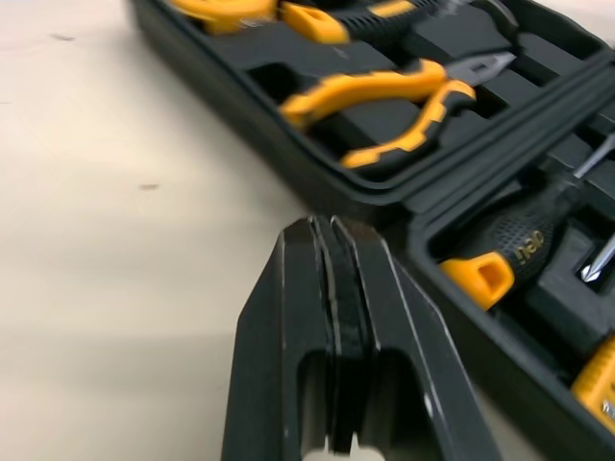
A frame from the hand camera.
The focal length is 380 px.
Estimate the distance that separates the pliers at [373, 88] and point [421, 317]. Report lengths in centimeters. 12.7 cm.
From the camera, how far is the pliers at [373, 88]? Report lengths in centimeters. 16.3 cm.
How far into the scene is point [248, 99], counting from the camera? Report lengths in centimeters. 15.0 cm.
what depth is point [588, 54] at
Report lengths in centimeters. 23.6 cm.
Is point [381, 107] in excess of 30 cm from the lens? Nope.
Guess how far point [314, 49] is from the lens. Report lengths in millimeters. 176 mm.
